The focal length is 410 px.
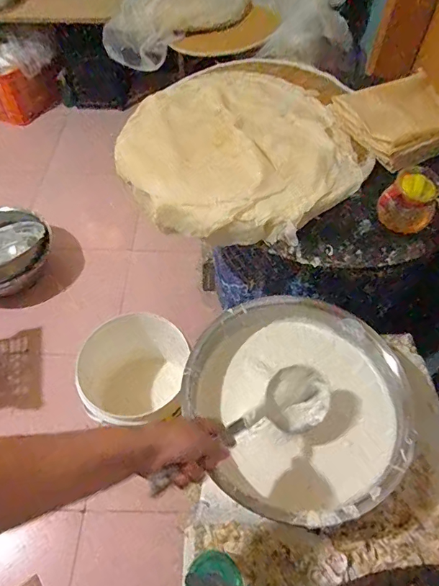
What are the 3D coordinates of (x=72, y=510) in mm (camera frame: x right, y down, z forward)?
(-415, 613, 1168)

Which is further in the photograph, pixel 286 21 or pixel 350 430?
pixel 286 21

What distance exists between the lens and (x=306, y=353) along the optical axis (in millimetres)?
793

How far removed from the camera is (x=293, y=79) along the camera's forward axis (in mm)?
1033

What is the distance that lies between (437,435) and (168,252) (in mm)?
1286

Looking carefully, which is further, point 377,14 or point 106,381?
point 377,14

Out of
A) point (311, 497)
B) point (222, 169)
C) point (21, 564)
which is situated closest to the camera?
point (311, 497)

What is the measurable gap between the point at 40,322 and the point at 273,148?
1272 millimetres

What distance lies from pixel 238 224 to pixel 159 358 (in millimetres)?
682

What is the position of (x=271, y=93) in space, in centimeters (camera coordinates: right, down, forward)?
(12.0, -45.8, 95.5)

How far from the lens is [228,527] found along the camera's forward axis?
2.285 feet

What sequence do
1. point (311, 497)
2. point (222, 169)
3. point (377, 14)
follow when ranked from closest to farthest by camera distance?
point (311, 497) → point (222, 169) → point (377, 14)

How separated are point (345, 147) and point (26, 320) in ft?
4.594

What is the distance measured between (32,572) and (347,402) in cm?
97.3

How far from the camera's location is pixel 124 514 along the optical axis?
1.192 m

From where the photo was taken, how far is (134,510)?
1.194 metres

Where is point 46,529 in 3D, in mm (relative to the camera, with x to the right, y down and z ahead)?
(-477, 652, 1143)

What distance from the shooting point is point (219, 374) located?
2.620 feet

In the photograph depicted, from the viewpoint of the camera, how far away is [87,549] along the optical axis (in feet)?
3.777

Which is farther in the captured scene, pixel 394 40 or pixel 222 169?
pixel 394 40

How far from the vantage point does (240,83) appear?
97.7cm

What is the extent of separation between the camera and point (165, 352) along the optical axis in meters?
1.337

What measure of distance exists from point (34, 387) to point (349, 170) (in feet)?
4.203
